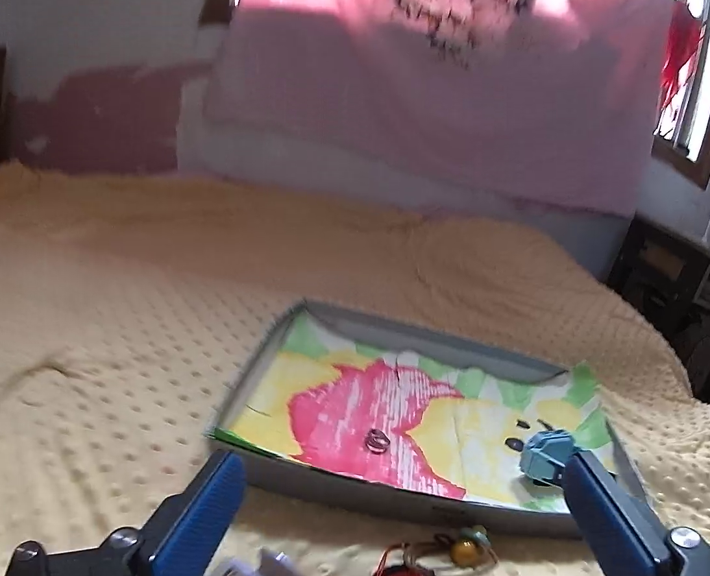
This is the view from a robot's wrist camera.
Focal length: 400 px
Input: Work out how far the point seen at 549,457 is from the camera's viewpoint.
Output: 10.3 inches
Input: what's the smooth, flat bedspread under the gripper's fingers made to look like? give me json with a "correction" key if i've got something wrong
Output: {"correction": "the bedspread isn't smooth, it's covered in a dimpled, dotted texture"}
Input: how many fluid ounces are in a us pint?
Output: there are 16 us fluid ounces in a us pint.
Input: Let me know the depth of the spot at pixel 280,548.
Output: 7.8 inches
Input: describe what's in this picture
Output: a shallow grey tray with a colourful painted lining sits on a dimpled yellowish bedspread, holding a small ring-like item and a light blue object, with blue-padded gripper fingers in the foreground and a pink cloth hanging behind.
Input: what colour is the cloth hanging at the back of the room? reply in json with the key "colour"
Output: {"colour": "pink"}
